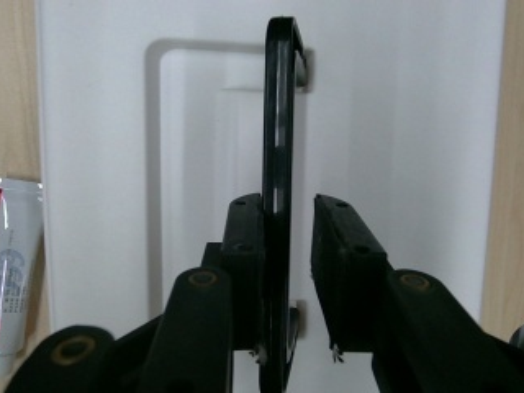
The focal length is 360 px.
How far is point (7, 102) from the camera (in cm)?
23.9
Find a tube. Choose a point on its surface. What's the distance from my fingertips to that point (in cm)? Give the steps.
Where the fingertips would meet: at (279, 223), depth ≈ 11.2 cm
Tube: at (10, 262), depth ≈ 23.8 cm
Forward = object depth - fingertip depth = 23.8 - 11.2 = 12.6 cm
Right of the fingertips ≈ -17.1 cm
Down from the fingertips ≈ 3.6 cm
Straight-line distance = sqrt(forward^2 + right^2 + down^2) = sqrt(12.6^2 + (-17.1)^2 + 3.6^2) = 21.5 cm
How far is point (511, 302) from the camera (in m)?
0.339
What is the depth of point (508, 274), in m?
0.334
